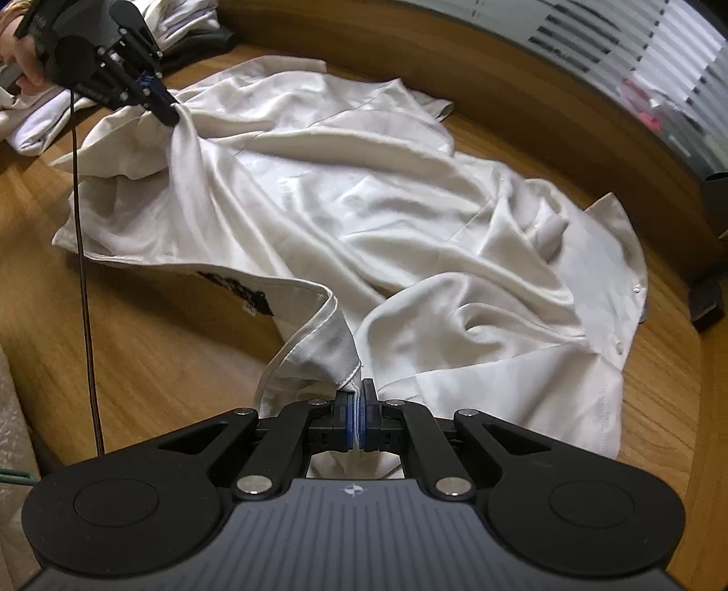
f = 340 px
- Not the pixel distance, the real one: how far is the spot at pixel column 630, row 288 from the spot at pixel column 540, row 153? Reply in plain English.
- Around 19.6 centimeters.
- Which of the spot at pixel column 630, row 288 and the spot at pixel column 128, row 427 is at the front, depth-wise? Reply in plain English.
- The spot at pixel column 128, row 427, by the look of it.
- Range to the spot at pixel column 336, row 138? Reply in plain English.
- Roughly 27.6 centimeters from the viewpoint.
